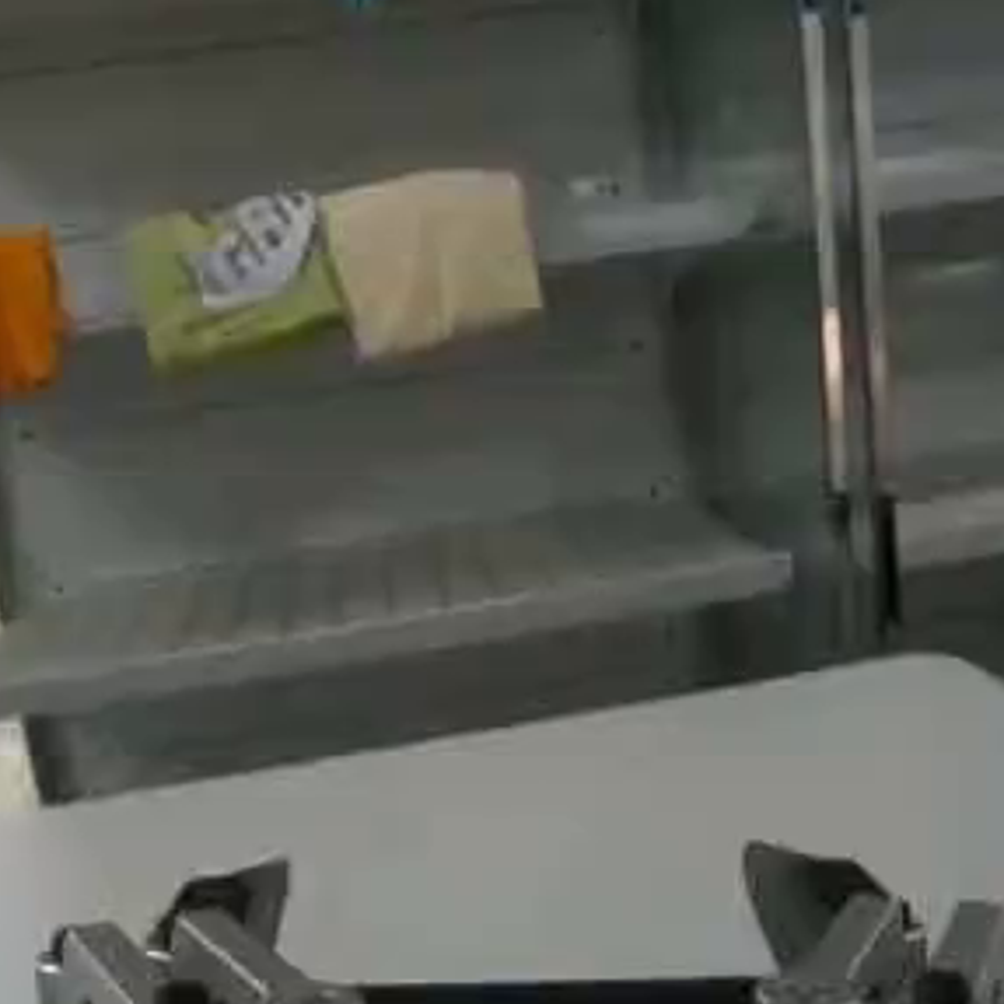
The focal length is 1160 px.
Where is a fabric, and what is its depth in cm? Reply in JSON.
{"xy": [229, 274], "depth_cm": 109.8}
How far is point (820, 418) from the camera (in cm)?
109.8
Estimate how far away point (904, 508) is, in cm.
130.9
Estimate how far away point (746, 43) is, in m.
1.140
